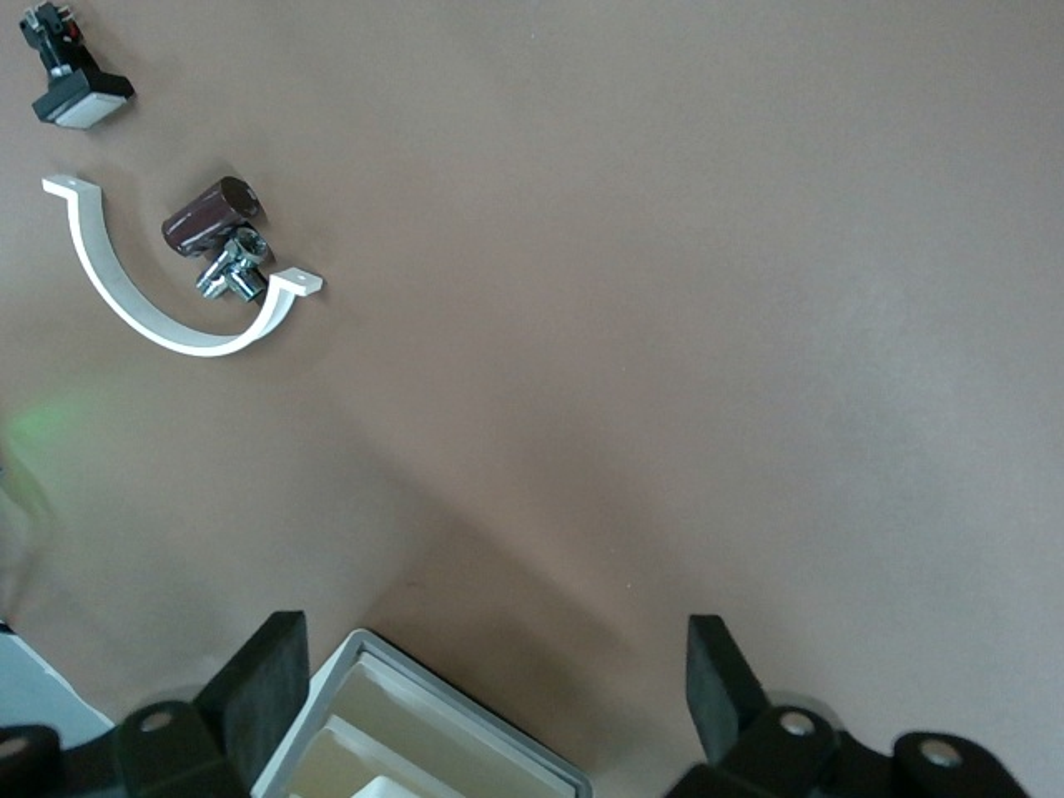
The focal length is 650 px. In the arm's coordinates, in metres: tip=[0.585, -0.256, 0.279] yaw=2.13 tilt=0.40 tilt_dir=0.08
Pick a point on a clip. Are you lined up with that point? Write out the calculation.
Clip: at (153, 315)
Going straight down, the gripper lands at: (603, 316)
Error right in the image ≈ -0.337 m
Error up in the image ≈ -0.012 m
Image right, in the arm's axes = (cos(yaw), sin(yaw)) = (cos(2.13), sin(2.13)) = (-0.531, 0.848)
Image up, in the arm's axes = (-sin(yaw), cos(yaw)) = (-0.848, -0.531)
Move = error right × image right + error up × image up = -0.337 × (-0.531, 0.848) + (-0.012) × (-0.848, -0.531) = (0.189, -0.279) m
New position = tip + move = (0.585, -0.256) + (0.189, -0.279) = (0.774, -0.535) m
Length of the move = √(0.189² + (-0.279)²) = 0.337 m
Lined up (within 0.02 m)? 0.337 ≥ 0.02, so no
